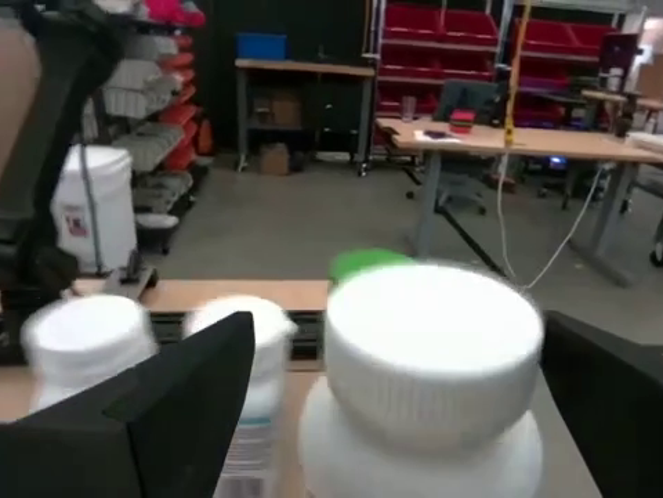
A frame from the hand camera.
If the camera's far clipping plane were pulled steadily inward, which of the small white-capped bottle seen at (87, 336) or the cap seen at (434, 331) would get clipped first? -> the small white-capped bottle
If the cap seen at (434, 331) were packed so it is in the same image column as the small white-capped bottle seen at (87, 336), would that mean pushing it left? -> yes
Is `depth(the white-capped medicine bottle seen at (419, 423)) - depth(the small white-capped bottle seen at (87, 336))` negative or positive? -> negative
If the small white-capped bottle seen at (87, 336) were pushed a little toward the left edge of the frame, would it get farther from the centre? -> yes
